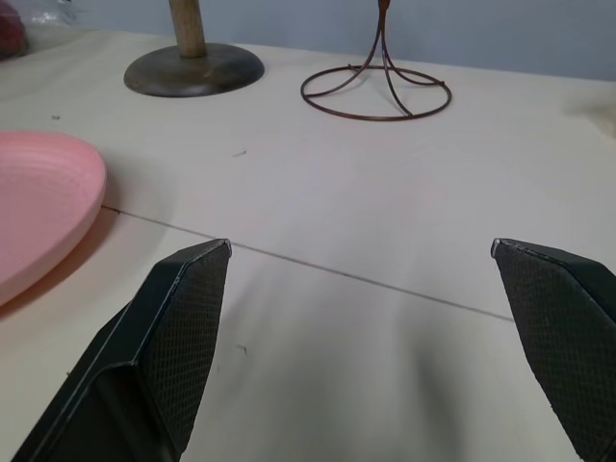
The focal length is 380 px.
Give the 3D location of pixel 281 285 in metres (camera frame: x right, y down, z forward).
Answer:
(-0.011, 0.029, 0.200)

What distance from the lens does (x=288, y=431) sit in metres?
0.140

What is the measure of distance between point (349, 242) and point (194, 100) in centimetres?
27.6

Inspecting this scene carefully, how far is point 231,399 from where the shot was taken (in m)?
0.149

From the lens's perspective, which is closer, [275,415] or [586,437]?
[586,437]

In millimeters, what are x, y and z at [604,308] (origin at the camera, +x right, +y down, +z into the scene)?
(51, 13, 64)

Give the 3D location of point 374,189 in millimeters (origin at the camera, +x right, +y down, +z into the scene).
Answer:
(52, -30, 273)

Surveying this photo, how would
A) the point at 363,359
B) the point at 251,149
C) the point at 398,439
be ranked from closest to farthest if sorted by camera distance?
the point at 398,439
the point at 363,359
the point at 251,149

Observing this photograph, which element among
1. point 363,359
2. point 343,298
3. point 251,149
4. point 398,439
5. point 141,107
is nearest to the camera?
point 398,439

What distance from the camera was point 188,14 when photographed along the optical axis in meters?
0.437

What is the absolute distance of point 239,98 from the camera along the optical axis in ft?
1.356

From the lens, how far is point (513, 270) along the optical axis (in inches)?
3.71

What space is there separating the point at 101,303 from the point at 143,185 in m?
0.111

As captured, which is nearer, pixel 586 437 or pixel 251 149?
pixel 586 437

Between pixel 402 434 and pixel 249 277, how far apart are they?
4.13 inches

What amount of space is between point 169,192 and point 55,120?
195 millimetres

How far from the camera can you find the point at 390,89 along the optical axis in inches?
16.56

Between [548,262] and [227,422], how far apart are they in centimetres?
12.0

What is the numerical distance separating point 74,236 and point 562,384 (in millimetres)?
214

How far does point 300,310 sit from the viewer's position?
18.7 cm

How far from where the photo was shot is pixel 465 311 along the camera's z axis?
186 mm

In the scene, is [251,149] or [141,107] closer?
[251,149]

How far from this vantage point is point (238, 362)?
0.536 feet
